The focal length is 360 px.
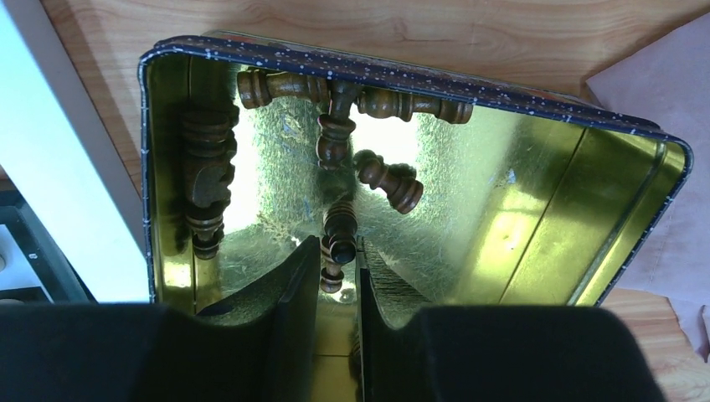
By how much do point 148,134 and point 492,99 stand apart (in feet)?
0.318

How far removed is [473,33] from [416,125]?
1.63 inches

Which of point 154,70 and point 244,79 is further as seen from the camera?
point 244,79

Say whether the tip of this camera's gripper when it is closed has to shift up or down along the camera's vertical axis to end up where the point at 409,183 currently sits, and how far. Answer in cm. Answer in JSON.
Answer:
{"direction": "up", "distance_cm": 2.6}

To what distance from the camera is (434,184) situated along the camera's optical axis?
0.170 metres

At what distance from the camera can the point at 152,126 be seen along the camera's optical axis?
0.102 m

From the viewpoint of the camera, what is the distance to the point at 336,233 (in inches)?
5.89

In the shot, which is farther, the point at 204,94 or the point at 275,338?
the point at 204,94

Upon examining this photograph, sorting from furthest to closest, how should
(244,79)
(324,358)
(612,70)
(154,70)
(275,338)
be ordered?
(324,358)
(612,70)
(244,79)
(154,70)
(275,338)

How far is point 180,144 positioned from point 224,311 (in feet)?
0.251

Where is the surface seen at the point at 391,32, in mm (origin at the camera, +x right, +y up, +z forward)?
(15, 64, 138)

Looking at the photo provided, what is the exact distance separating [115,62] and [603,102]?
0.639ft

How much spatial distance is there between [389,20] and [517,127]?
7.3 centimetres

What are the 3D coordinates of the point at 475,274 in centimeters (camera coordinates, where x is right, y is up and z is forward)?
(6.9, -4.2, 20.0)

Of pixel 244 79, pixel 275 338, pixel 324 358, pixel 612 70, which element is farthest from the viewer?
pixel 324 358

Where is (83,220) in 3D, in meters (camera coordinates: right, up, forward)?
(-0.106, -0.009, 0.141)

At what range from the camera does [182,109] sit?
0.121 metres

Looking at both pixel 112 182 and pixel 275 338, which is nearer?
pixel 275 338

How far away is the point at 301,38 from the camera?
13.6 cm

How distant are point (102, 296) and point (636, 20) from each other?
255 mm

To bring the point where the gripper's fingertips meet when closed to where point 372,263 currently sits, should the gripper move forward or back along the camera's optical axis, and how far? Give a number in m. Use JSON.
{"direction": "back", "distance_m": 0.039}

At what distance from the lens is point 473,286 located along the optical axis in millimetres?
204

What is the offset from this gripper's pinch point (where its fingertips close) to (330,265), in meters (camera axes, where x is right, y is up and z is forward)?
(-0.003, -0.010, 0.007)

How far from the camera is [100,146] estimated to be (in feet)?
0.450

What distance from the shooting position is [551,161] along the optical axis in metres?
0.167

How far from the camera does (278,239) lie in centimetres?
17.6

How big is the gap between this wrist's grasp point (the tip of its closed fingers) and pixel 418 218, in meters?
0.049
